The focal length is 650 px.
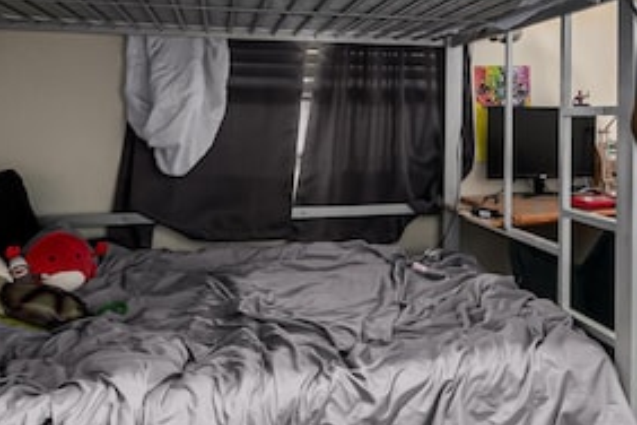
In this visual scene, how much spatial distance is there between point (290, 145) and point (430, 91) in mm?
712

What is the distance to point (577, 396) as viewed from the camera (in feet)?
5.23

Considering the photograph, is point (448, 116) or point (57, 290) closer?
point (57, 290)

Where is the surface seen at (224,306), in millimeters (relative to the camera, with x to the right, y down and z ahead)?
(-279, 286, 2203)

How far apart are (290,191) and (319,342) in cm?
136

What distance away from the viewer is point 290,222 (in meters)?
3.09

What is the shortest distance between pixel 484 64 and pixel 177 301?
185 cm

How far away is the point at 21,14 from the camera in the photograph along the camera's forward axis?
2651 millimetres

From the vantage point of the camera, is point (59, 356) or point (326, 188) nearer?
point (59, 356)

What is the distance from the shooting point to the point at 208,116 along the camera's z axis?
2946 millimetres

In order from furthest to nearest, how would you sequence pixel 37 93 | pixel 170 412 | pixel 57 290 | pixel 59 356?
pixel 37 93
pixel 57 290
pixel 59 356
pixel 170 412

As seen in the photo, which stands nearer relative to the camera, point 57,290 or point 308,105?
point 57,290

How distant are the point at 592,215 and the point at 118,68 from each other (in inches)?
83.7

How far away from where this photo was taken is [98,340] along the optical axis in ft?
6.15

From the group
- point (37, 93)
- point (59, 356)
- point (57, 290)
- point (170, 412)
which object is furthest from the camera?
point (37, 93)

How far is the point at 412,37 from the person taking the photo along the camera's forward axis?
2877mm

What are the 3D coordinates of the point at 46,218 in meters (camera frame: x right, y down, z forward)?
(-1.11, 0.00, 2.99)

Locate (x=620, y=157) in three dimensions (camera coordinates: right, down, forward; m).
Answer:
(0.77, -0.14, 1.57)

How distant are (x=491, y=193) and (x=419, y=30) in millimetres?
966

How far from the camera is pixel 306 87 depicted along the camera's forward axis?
300 cm

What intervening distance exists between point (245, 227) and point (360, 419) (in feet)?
5.35

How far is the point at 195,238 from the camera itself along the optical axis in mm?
3056

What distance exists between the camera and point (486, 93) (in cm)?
312
